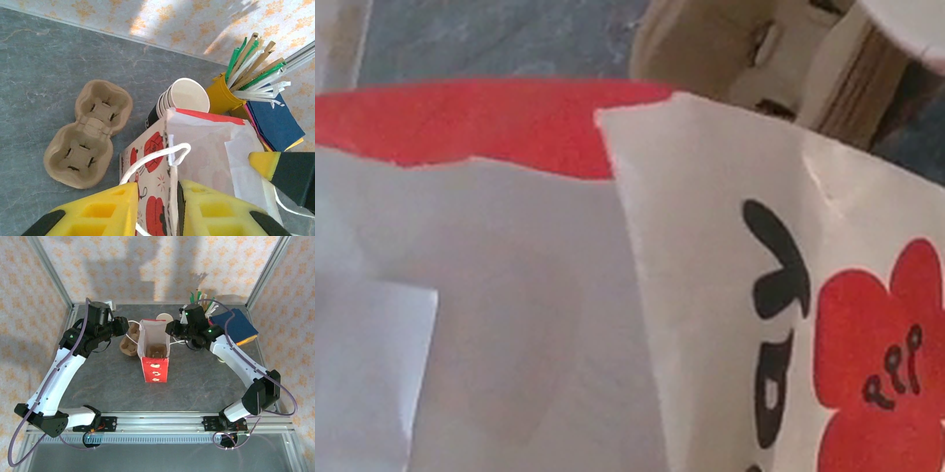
the spot at pixel (515, 104) depth value (centimeters):
11.9
direct distance the spot at pixel (450, 28)–the spot at pixel (934, 311) (centimeters):
52.1
additional distance the spot at pixel (343, 75) beyond the spot at pixel (934, 311) (centimeters):
63.6
3D distance between the spot at pixel (841, 340) and the spot at pixel (515, 104) (centimeters):
5.2
